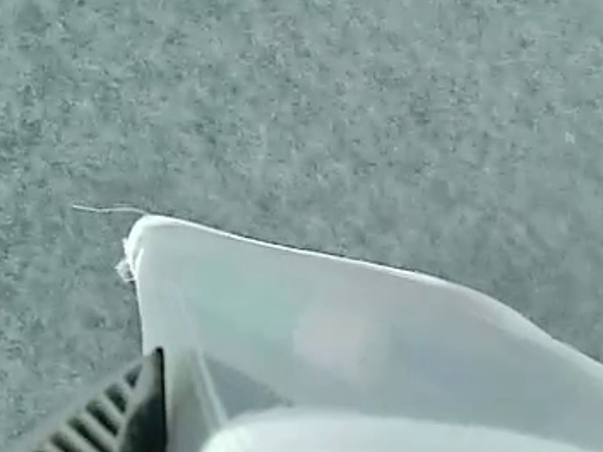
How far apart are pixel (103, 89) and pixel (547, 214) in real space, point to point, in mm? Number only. 201
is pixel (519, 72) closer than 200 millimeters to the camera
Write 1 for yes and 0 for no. 0
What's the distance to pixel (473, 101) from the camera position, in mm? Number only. 364
